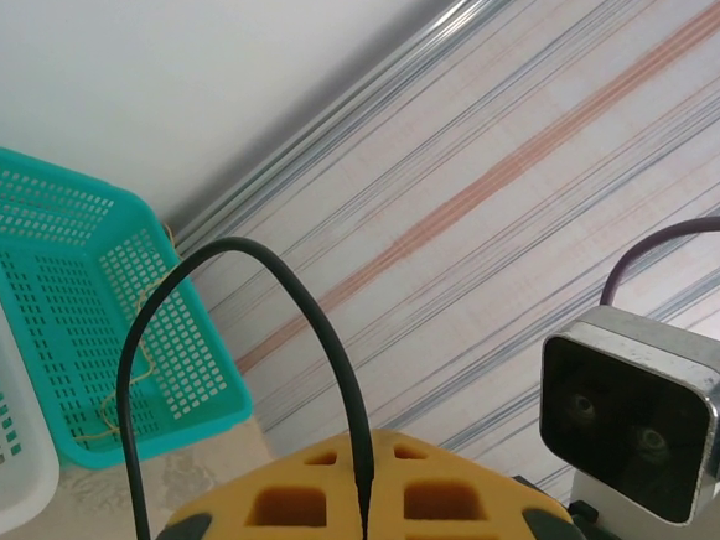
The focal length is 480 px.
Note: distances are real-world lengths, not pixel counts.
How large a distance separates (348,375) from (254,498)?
0.98 inches

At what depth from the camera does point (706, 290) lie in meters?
0.660

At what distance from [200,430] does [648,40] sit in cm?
80.5

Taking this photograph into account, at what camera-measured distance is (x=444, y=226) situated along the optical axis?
77.5 cm

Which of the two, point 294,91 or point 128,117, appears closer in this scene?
point 128,117

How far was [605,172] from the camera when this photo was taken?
2.336ft

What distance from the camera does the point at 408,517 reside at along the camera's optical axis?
0.070 m

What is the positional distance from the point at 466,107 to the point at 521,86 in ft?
0.288

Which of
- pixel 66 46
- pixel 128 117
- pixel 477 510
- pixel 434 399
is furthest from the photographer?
pixel 434 399

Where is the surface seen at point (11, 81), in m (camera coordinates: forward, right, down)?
(0.538, -0.391, -0.212)

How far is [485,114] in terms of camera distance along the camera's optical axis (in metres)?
0.772

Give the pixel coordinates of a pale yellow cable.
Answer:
(103,411)

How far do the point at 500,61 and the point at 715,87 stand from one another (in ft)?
0.994

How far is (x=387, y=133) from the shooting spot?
81.8cm

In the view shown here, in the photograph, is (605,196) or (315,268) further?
(315,268)

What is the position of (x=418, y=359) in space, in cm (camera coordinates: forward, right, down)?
(76.6, 9.2, 14.3)

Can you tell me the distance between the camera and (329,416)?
31.54 inches

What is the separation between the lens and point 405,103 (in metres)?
0.813

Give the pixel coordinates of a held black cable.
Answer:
(229, 244)
